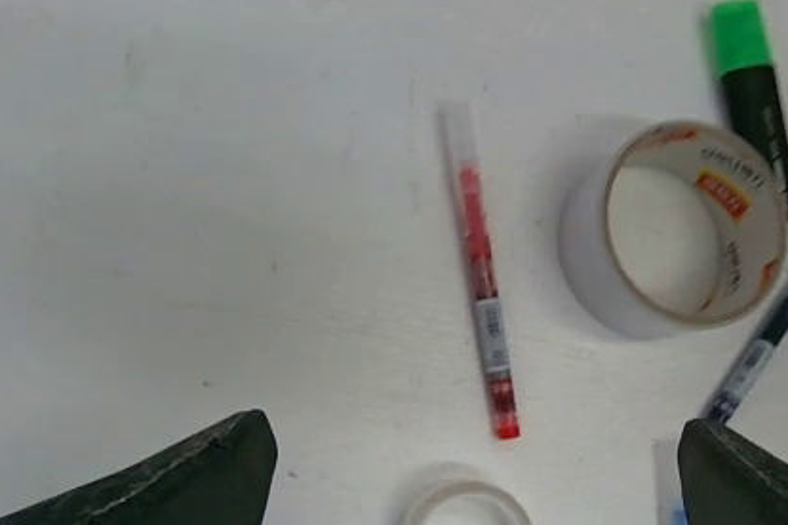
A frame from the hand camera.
axial distance tip to the highlighter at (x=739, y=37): 0.25 metres
the highlighter lateral offset from jaws: right 0.11 metres
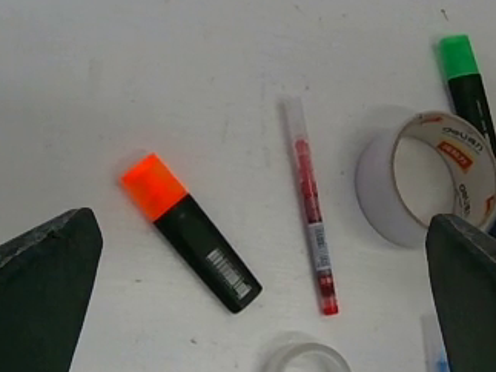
axial distance tip to the orange-capped highlighter at (x=162, y=197): 0.12 metres
the orange-capped highlighter at (x=162, y=197) lateral offset from jaws: left 0.06 metres
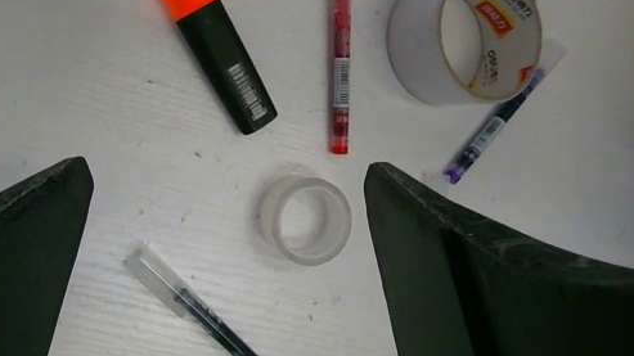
axial distance tip to the orange-capped highlighter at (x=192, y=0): 0.13 metres
the orange-capped highlighter lateral offset from jaws: left 0.02 metres
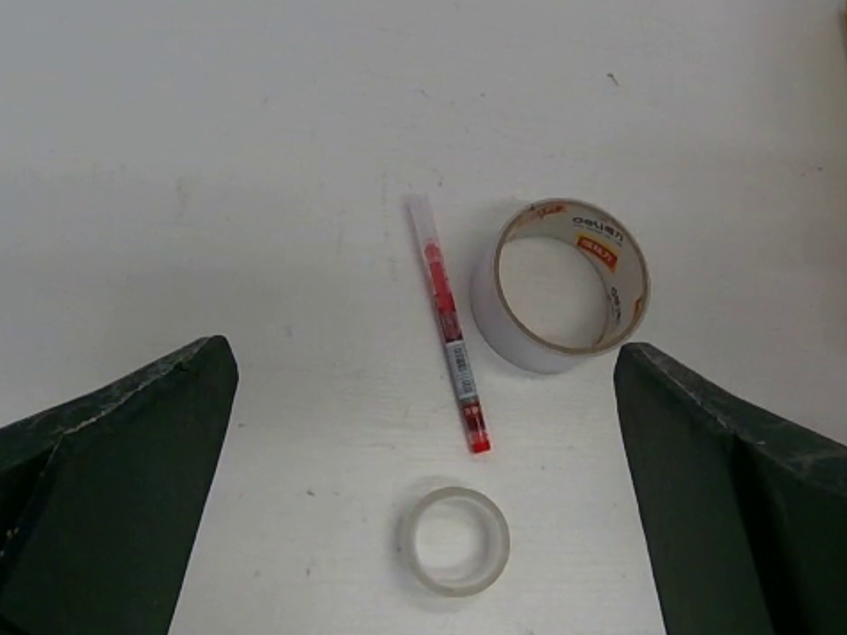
axial distance tip to the tape roll at (x=592, y=230): 0.18 metres
the tape roll at (x=592, y=230) lateral offset from jaws: right 0.08 metres
